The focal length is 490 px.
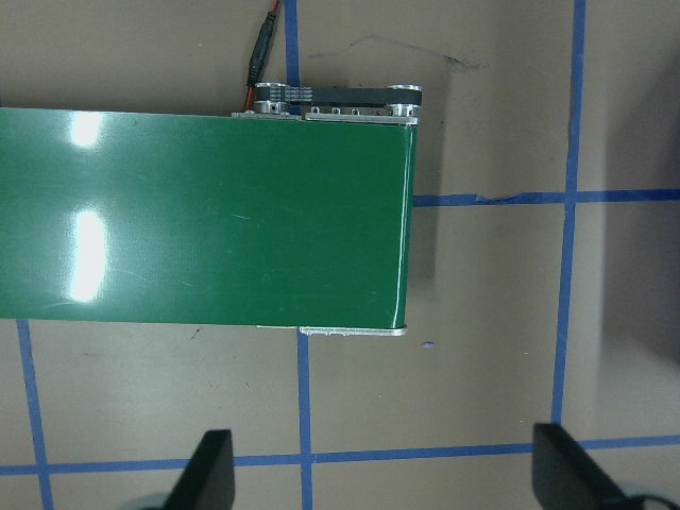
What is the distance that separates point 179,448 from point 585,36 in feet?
1.69

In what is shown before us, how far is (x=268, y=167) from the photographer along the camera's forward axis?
0.35 m

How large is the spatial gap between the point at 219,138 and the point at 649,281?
39.9 cm

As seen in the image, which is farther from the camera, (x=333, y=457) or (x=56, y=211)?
(x=333, y=457)

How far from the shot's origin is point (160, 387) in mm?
447

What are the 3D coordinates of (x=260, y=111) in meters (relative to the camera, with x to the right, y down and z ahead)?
(-0.064, -0.106, 0.370)

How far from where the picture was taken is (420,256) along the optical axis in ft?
1.44

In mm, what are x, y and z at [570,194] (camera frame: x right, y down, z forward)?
(198, -50, 435)

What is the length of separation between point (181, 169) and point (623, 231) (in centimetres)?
38.1

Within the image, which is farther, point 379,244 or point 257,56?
point 257,56

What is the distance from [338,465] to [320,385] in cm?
8.4

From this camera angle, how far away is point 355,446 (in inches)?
18.37

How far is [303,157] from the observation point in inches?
13.79

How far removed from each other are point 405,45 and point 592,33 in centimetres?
15.9

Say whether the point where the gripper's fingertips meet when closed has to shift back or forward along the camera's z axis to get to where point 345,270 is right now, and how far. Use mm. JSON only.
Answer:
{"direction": "forward", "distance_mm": 205}

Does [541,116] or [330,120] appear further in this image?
[541,116]

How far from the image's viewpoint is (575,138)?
1.398 ft

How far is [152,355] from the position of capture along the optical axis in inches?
17.38

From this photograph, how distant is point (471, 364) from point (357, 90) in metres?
0.27

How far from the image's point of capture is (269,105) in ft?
1.20

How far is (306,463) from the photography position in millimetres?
467

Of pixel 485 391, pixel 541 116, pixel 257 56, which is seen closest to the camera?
pixel 257 56

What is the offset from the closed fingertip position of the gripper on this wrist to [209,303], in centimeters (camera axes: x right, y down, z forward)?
(-11.2, -2.2, 20.4)

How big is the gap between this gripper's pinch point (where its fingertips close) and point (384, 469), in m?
0.35

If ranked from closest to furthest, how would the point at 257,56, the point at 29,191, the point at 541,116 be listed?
the point at 29,191 → the point at 257,56 → the point at 541,116

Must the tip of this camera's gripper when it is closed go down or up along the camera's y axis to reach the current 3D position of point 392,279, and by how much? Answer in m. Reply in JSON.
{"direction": "up", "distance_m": 0.039}

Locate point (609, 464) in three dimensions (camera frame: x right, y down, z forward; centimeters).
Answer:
(26.0, 21.1, 48.4)
